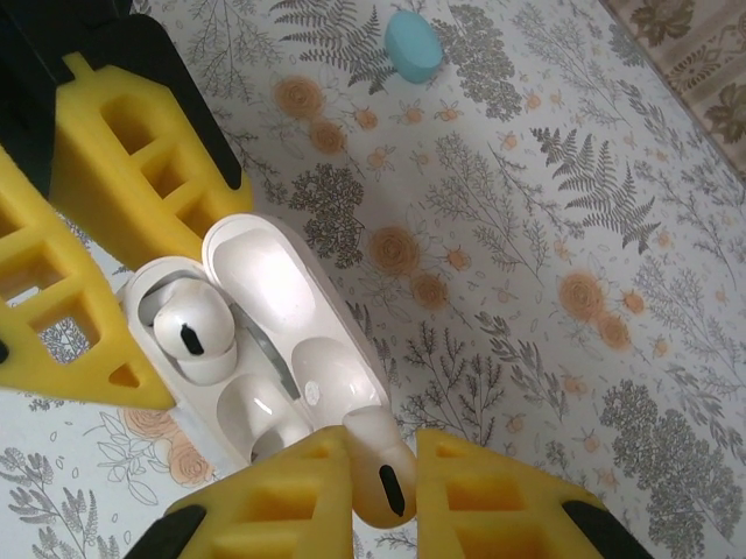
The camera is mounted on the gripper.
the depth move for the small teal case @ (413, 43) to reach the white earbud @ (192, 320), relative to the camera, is closer
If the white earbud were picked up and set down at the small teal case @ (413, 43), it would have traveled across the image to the right.
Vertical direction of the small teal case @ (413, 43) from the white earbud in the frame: up
